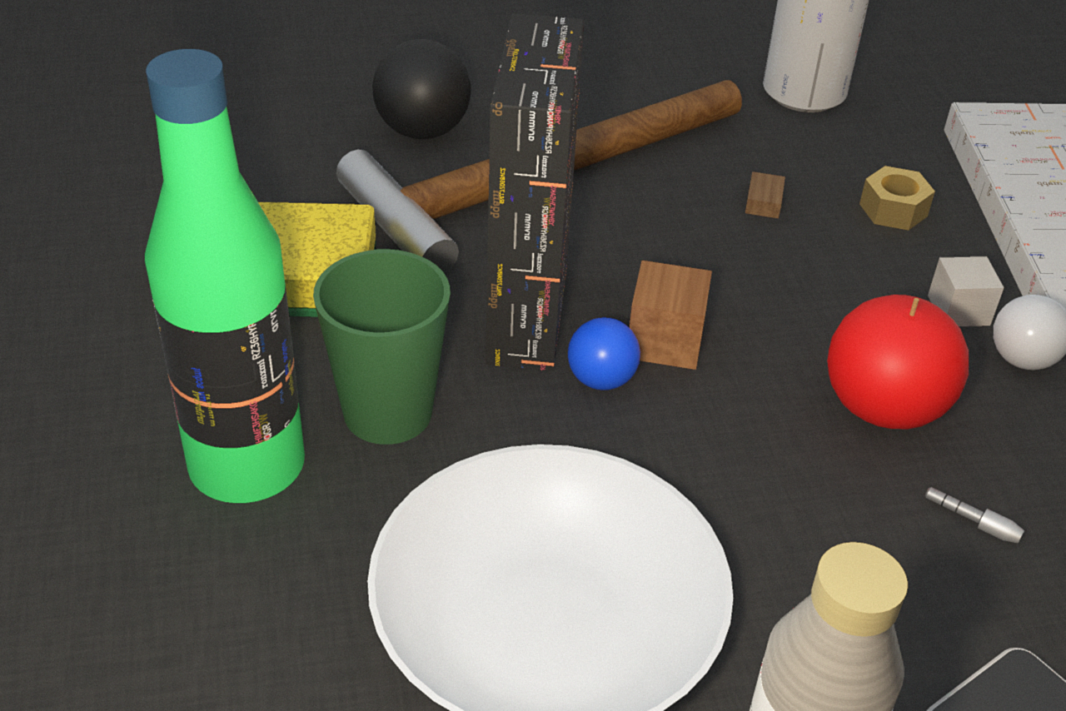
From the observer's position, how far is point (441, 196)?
0.833 metres

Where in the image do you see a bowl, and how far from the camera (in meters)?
(550, 584), 0.633 meters

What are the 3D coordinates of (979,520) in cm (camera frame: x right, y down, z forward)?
(22.6, 8.4, 67.1)

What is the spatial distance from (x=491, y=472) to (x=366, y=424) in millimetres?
80

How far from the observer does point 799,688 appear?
0.467 m

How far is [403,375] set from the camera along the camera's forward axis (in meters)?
0.662

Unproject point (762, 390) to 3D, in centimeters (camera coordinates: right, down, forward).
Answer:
(12.9, 2.0, 74.3)

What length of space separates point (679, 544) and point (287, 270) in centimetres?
28.1

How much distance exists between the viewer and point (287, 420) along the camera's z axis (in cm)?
65.2

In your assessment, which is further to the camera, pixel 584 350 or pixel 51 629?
pixel 584 350

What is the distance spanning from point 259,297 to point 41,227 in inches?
12.03

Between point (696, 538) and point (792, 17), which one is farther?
point (792, 17)

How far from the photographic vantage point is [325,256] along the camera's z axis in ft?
2.522

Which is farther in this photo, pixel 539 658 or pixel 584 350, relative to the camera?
pixel 584 350

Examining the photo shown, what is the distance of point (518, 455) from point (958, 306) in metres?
0.297

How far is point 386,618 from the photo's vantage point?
0.584 metres

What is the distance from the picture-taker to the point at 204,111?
1.752ft

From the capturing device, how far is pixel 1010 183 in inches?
33.99

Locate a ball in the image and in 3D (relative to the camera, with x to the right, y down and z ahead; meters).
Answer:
(1031, 332), at (0.277, -0.013, 0.737)
